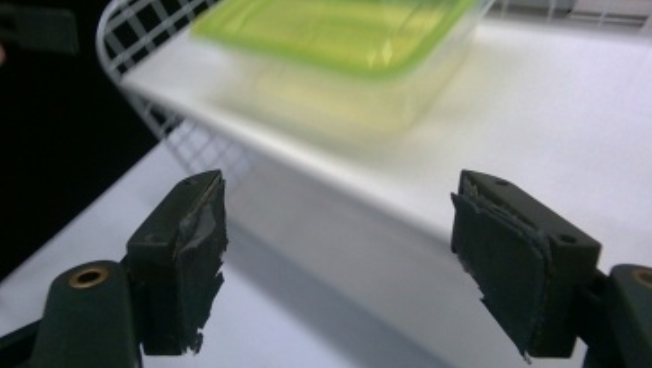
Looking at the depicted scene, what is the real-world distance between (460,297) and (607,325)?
281 millimetres

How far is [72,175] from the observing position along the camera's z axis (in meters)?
0.93

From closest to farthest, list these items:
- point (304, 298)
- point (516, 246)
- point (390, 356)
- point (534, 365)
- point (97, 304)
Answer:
point (97, 304)
point (516, 246)
point (534, 365)
point (390, 356)
point (304, 298)

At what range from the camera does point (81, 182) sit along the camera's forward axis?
0.95 m

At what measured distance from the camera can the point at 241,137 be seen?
9.32 inches

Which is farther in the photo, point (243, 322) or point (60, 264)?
point (60, 264)

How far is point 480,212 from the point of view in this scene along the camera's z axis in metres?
0.09

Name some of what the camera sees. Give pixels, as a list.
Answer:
- green-lidded box (358, 33)

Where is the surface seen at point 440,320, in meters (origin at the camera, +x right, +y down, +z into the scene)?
(0.093, 0.111, 0.325)

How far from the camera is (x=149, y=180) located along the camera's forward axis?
55.2 centimetres

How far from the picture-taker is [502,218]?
85 mm

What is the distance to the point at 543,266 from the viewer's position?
72 millimetres

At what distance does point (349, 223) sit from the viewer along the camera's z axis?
0.40m

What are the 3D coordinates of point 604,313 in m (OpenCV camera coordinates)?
(0.046, 0.022, 0.068)

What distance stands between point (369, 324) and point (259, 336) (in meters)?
0.10

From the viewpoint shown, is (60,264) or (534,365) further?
(60,264)

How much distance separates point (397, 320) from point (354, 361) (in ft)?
0.17
